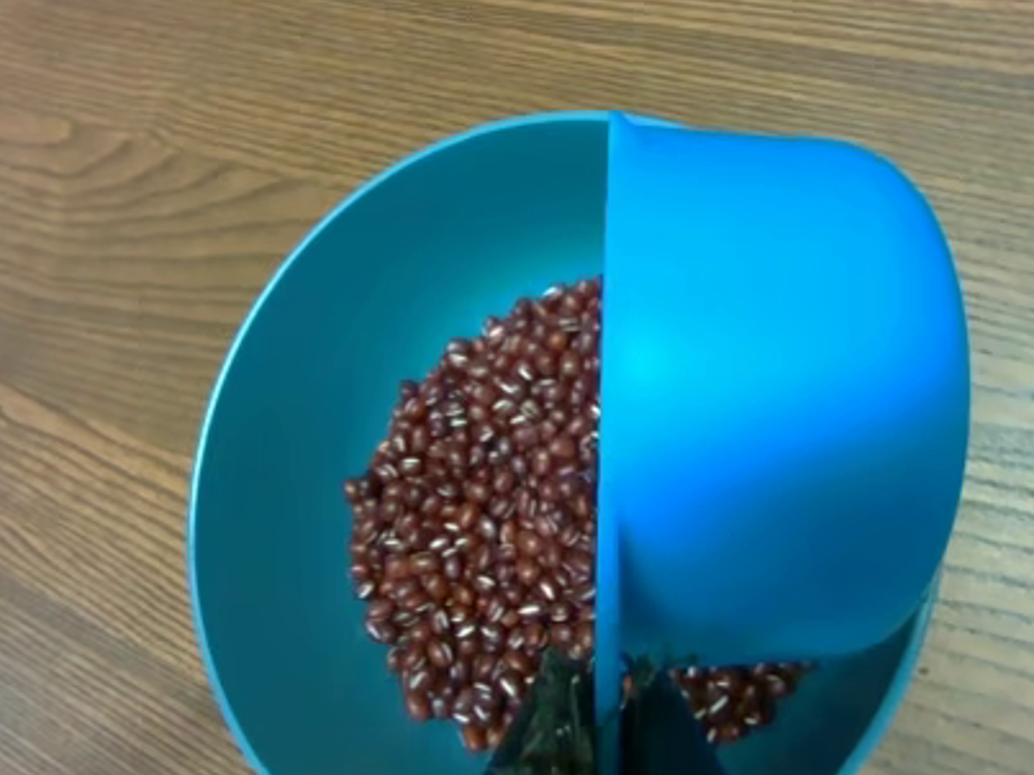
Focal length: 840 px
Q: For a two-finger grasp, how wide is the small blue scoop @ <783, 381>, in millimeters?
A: About 45 mm.
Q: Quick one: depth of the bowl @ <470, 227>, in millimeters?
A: About 216 mm.
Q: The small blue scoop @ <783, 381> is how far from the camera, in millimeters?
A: About 96 mm.
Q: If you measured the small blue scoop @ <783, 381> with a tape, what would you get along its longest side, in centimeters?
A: About 7.1 cm.
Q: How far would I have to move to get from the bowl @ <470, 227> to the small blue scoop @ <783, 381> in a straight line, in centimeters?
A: About 14.0 cm.
